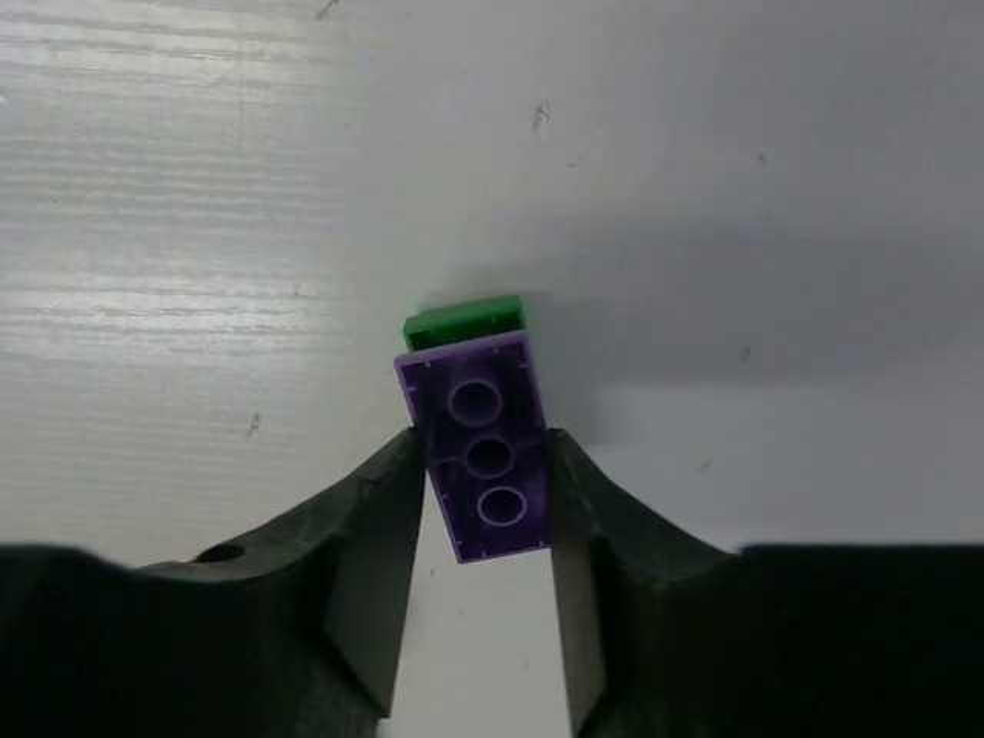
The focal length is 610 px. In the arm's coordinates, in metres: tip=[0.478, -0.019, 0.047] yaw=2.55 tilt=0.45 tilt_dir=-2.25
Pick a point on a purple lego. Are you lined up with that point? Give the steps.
Purple lego: at (472, 398)
Where the gripper would land: (482, 435)
Error right in the image ≈ -0.003 m
Error up in the image ≈ 0.009 m
Image right, in the arm's axes = (cos(yaw), sin(yaw)) = (cos(2.55), sin(2.55)) = (-0.830, 0.558)
Image up, in the arm's axes = (-sin(yaw), cos(yaw)) = (-0.558, -0.830)
Move = error right × image right + error up × image up = -0.003 × (-0.830, 0.558) + 0.009 × (-0.558, -0.830) = (-0.003, -0.009) m
New position = tip + move = (0.478, -0.019) + (-0.003, -0.009) = (0.475, -0.028) m
Length of the move = √((-0.003)² + (-0.009)²) = 0.009 m
Lined up (within 0.02 m)? 0.009 < 0.02, so yes
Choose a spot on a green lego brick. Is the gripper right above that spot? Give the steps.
Green lego brick: at (480, 319)
Where the gripper would land: (482, 435)
Error right in the image ≈ 0.000 m
Error up in the image ≈ 0.024 m
Image right, in the arm's axes = (cos(yaw), sin(yaw)) = (cos(2.55), sin(2.55)) = (-0.830, 0.558)
Image up, in the arm's axes = (-sin(yaw), cos(yaw)) = (-0.558, -0.830)
Move = error right × image right + error up × image up = 0.000 × (-0.830, 0.558) + 0.024 × (-0.558, -0.830) = (-0.013, -0.020) m
New position = tip + move = (0.478, -0.019) + (-0.013, -0.020) = (0.465, -0.039) m
Length of the move = √((-0.013)² + (-0.020)²) = 0.024 m
Lined up (within 0.02 m)? 0.024 ≥ 0.02, so no
